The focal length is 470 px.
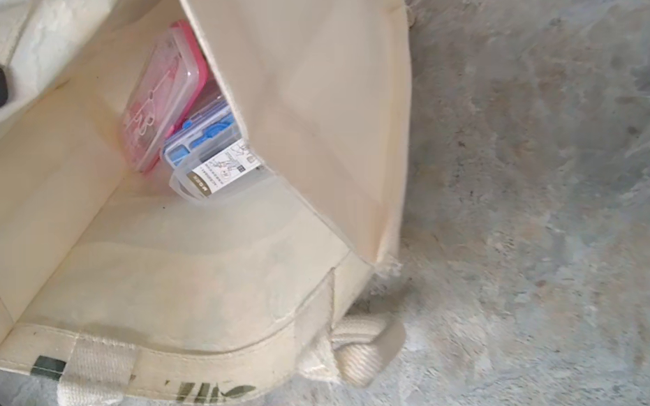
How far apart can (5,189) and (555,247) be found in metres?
0.343

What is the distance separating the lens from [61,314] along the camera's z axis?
285 mm

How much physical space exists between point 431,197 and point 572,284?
0.095 metres

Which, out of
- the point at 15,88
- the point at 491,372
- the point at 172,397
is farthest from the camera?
the point at 491,372

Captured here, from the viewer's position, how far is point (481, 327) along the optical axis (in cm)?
30.8

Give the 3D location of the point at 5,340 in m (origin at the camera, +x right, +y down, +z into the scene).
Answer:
(-0.199, 0.080, 0.261)

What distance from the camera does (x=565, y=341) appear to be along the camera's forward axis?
0.289 metres

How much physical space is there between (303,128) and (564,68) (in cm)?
22.1

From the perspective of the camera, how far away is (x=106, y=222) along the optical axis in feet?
1.147

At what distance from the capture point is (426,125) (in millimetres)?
355

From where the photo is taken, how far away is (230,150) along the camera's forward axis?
0.327m

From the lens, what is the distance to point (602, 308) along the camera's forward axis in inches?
11.26

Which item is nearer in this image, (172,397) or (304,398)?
(172,397)

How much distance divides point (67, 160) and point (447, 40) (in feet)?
0.966

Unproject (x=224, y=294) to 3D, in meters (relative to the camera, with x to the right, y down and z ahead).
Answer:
(-0.068, 0.057, 0.301)

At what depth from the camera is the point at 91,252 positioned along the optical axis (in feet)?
1.076

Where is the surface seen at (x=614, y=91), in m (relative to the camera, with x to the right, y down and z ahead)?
(0.166, -0.060, 0.311)

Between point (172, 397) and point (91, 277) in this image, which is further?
point (91, 277)

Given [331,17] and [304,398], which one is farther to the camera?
[304,398]

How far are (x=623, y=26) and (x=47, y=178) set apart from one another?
0.384 m

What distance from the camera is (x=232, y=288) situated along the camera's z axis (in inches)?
11.92

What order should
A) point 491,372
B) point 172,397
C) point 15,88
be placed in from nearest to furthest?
1. point 15,88
2. point 172,397
3. point 491,372

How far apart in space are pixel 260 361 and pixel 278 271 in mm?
55
